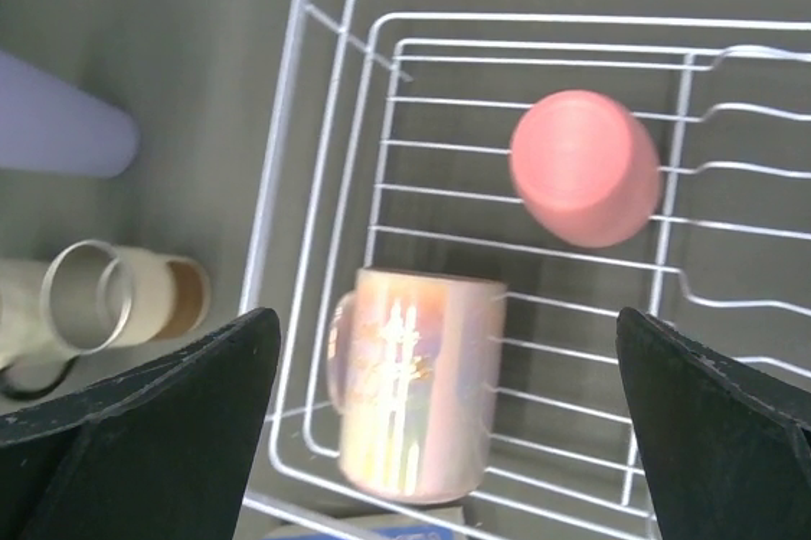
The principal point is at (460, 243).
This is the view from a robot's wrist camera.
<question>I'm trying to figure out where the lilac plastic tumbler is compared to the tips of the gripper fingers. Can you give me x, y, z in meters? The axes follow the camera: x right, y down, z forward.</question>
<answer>(-0.292, -0.104, 0.262)</answer>
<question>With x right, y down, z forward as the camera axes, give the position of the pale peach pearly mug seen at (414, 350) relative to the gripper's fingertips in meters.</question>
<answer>(-0.020, 0.034, 0.136)</answer>
